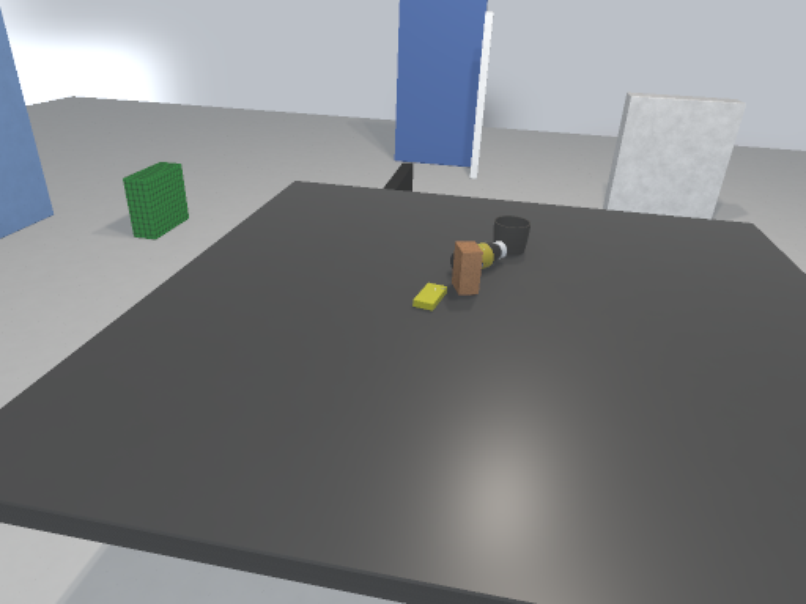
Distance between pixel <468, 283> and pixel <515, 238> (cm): 18.7 centimetres
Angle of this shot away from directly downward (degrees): 62°
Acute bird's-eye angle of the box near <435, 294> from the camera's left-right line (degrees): 68°
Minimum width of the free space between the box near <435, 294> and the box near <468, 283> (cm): 1.7 centimetres
